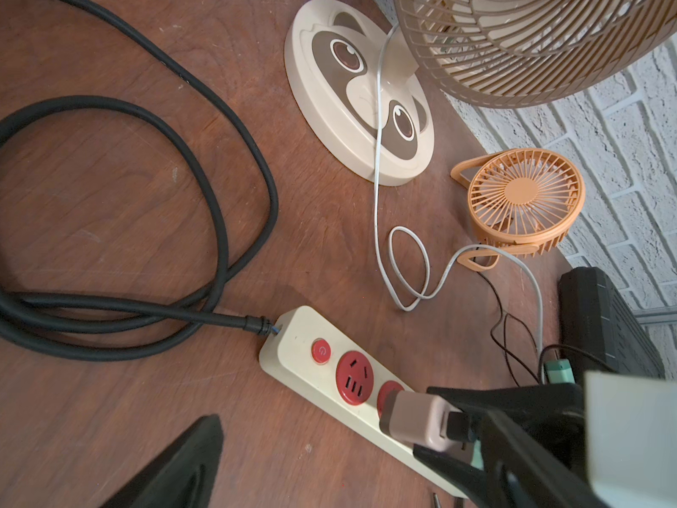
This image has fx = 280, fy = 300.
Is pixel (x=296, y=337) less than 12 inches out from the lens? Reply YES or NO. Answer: YES.
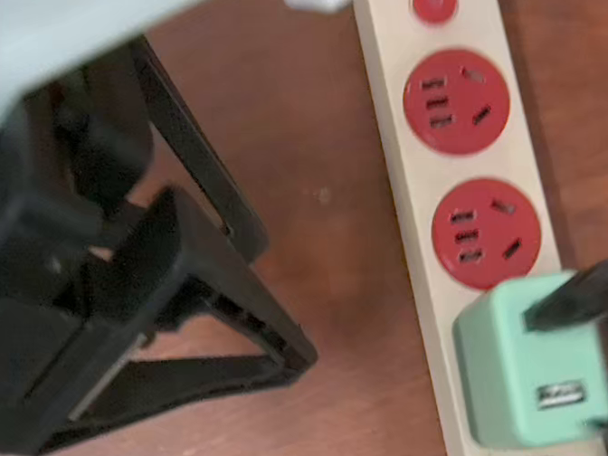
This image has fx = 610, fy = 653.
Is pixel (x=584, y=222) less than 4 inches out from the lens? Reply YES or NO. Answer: NO.
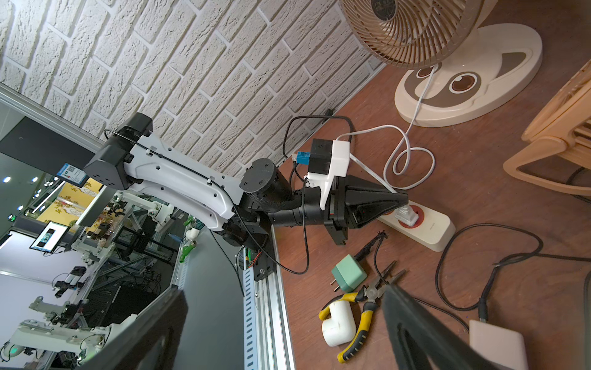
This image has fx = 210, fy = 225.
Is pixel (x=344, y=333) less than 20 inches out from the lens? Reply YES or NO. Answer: YES.
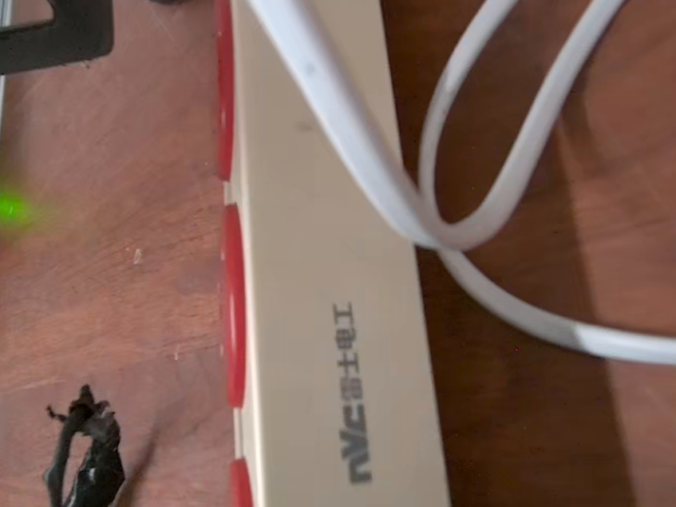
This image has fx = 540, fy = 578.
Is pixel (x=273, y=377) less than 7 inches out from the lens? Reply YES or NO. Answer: YES.
